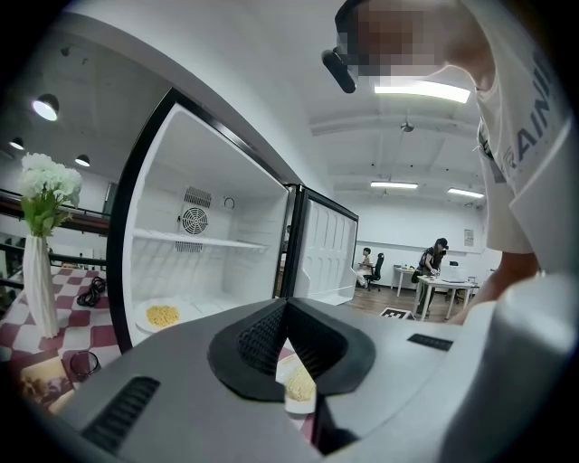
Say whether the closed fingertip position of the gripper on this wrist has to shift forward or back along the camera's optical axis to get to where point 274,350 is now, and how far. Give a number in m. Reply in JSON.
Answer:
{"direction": "back", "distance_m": 0.029}

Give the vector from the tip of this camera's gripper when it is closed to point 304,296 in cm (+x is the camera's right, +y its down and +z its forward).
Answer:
(4.7, 14.5, 28.8)

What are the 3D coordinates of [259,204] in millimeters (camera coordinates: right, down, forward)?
(-98, -98, 480)

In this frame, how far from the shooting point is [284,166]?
1942 mm

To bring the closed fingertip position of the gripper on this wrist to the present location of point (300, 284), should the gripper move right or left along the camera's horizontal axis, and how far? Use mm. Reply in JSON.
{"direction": "right", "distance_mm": 37}

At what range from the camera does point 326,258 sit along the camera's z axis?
525 millimetres

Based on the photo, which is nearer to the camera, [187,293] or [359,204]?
[187,293]

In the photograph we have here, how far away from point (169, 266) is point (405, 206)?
5.595 metres

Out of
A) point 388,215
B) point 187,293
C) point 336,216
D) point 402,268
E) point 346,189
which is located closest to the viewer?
point 187,293

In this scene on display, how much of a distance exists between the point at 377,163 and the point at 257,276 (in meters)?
4.082

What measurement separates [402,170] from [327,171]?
85.93 inches

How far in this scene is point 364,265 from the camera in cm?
385.0

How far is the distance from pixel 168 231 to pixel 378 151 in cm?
390.1

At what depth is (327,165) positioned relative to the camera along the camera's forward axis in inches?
144.08

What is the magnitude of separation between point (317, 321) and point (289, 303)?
2.9 centimetres

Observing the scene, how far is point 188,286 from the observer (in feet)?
1.196

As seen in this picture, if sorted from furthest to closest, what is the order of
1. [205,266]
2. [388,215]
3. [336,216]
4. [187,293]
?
[388,215] → [336,216] → [205,266] → [187,293]

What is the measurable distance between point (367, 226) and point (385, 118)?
10.671 ft

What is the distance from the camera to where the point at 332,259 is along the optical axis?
54.8cm

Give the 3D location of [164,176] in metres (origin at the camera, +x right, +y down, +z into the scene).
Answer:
(-0.323, -0.147, 0.276)

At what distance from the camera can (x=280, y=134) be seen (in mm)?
1651

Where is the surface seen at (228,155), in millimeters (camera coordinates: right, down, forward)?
(-124, -163, 259)

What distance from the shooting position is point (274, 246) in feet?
1.427

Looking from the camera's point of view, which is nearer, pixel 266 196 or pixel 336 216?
pixel 266 196

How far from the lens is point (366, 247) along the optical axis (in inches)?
164.96

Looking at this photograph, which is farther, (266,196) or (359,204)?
(359,204)

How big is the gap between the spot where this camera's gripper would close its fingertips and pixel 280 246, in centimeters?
32.3
